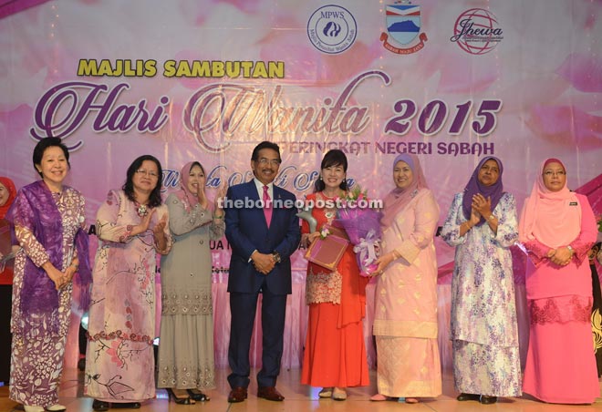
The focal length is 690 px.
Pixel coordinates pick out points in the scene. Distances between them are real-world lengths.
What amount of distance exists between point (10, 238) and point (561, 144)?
4.65m

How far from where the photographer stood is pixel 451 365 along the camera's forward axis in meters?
6.08

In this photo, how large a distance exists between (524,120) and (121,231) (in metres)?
3.83

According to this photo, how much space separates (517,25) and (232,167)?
2.87 metres

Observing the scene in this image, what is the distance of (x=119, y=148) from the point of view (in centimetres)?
609

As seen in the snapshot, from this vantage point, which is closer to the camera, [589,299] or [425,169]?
[589,299]

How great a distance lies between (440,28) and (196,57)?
2193 millimetres

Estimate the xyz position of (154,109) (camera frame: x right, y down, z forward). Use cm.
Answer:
(-130, -85, 612)

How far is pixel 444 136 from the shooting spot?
6.17m

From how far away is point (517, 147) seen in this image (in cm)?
618

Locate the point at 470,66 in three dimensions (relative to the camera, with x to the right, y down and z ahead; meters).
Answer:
(1.52, -1.25, 6.19)

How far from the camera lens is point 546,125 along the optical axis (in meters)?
6.20

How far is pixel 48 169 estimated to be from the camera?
4.02 meters

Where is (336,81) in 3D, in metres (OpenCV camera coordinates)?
(0.31, -1.11, 6.17)

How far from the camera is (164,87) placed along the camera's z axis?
20.1ft

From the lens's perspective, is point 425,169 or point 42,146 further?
point 425,169

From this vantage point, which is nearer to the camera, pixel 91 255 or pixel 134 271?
pixel 134 271

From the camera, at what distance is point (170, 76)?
6.12m

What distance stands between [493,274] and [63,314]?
267cm

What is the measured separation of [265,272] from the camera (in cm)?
438

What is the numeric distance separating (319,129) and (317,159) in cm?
27
